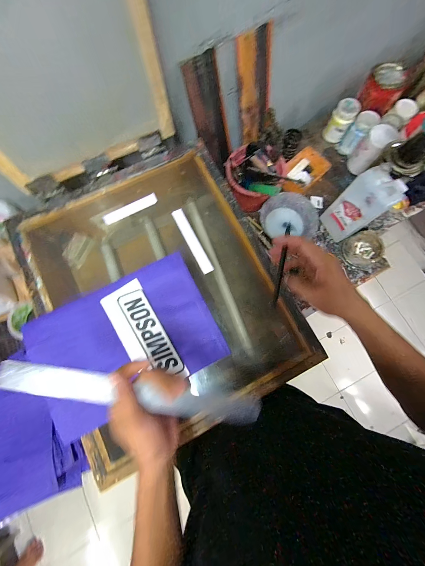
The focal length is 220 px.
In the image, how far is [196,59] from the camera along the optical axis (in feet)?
1.579

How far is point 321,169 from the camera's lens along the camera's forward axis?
67.5 cm

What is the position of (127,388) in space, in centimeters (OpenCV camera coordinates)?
(-10.5, 13.1, 27.0)

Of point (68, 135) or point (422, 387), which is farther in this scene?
point (68, 135)

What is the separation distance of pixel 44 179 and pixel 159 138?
0.862 ft

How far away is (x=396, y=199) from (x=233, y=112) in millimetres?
511

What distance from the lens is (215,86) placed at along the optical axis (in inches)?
21.12

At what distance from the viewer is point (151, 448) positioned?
0.260 m

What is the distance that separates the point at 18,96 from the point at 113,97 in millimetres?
154

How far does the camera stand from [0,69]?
0.338 meters

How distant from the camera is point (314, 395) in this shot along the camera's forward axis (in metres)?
1.324

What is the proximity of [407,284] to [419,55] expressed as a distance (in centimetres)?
128.2

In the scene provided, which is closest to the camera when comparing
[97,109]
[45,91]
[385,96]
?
[45,91]

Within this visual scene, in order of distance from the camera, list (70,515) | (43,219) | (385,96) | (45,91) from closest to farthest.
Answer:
1. (45,91)
2. (43,219)
3. (385,96)
4. (70,515)

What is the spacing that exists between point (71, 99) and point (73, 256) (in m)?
0.352

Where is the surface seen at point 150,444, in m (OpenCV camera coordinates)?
(-0.073, 0.192, 0.260)

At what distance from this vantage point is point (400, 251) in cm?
146.6

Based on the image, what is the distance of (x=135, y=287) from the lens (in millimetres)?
468

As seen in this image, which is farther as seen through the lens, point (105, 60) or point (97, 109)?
point (97, 109)

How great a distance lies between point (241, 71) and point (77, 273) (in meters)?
0.663

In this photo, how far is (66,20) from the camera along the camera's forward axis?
0.338 m

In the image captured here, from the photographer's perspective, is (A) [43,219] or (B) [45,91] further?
(A) [43,219]

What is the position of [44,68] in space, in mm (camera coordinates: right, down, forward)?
(-279, -357, 365)
